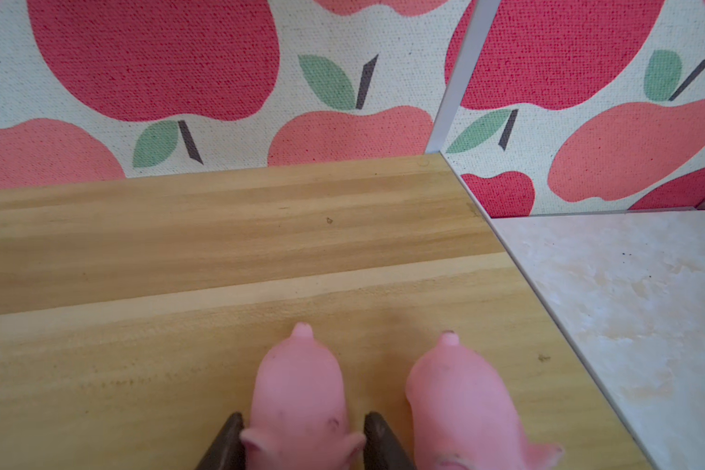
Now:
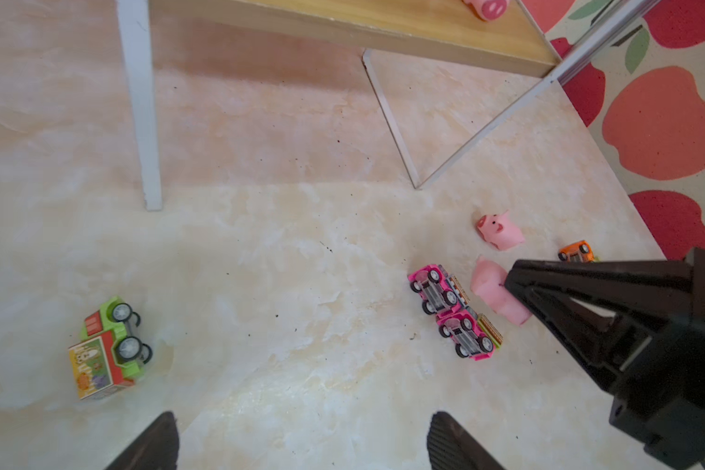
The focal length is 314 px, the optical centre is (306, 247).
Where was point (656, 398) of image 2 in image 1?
moved
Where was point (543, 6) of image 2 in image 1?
[661, 144]
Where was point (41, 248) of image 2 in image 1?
out of view
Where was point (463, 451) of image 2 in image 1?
on the gripper
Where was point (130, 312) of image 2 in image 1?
out of view
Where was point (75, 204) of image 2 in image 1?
out of view
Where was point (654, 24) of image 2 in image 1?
out of view
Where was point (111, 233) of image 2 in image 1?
out of view
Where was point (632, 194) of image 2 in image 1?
out of view
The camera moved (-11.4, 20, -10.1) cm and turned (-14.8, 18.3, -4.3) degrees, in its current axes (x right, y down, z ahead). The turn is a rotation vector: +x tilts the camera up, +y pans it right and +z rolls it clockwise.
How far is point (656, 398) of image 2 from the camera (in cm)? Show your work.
Same point in image 1: it moved, so can't triangulate
Depth by eye ≈ 14.0 cm
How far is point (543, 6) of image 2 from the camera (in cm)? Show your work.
Same point in image 1: (661, 144)
Lens distortion: small, but non-square pixels can throw off triangulation
Depth by eye ≈ 54.5 cm
